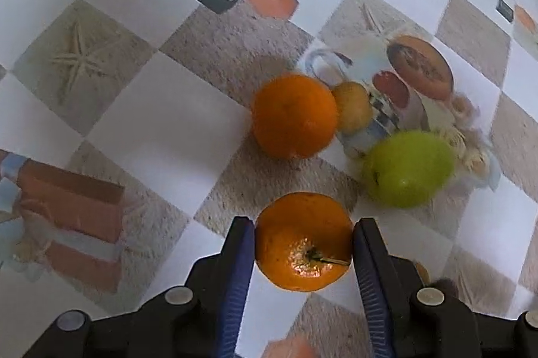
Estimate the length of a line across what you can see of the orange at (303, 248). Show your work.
Physical size ≈ 3.6 cm
Opposite edges: (302, 292), (305, 191)
Size in the image = sqrt((305 - 302)^2 + (292 - 191)^2) = 101 px
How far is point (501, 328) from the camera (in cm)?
6.8
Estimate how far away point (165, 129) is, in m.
0.172
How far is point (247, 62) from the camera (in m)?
0.196
